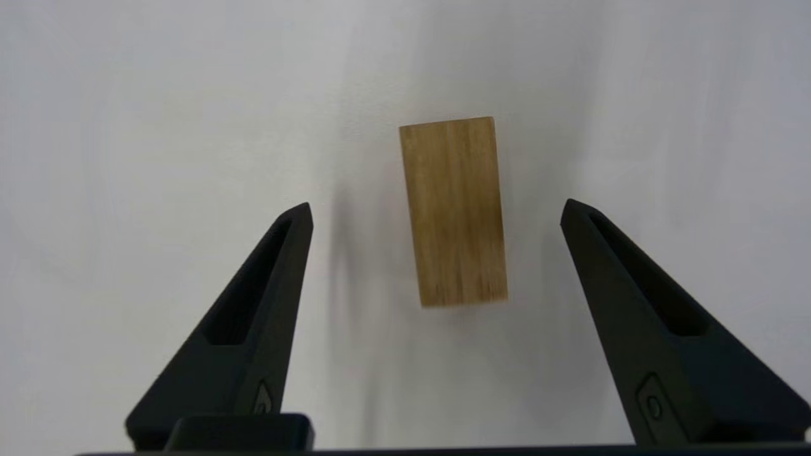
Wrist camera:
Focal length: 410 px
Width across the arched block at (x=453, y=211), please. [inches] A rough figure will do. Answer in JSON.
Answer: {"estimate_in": 1}
